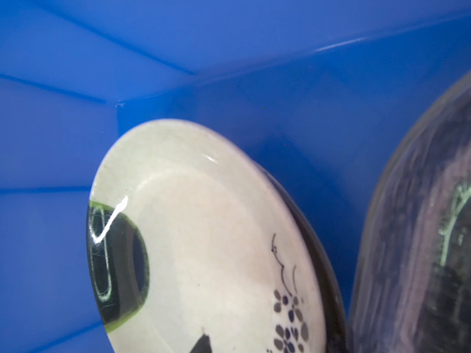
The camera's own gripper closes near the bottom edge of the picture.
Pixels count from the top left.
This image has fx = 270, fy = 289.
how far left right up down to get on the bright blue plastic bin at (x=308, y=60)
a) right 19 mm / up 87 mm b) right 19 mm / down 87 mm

a) right 19 mm / up 87 mm

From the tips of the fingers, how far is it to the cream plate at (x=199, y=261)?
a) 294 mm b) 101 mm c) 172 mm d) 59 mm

d) 59 mm

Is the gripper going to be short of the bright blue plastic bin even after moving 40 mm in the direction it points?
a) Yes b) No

a) Yes

